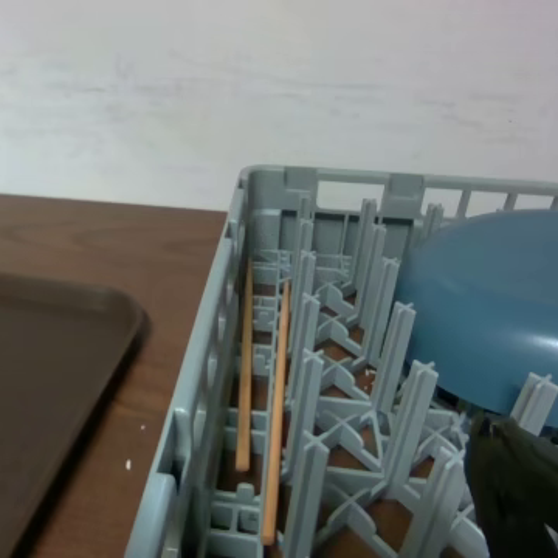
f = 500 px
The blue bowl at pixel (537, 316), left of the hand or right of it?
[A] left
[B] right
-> [B] right
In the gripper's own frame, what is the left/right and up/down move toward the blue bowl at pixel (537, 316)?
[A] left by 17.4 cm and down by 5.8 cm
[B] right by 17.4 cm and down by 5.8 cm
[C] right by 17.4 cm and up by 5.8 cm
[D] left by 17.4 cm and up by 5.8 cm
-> [B] right by 17.4 cm and down by 5.8 cm
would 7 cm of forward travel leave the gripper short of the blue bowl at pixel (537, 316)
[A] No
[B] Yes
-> [B] Yes
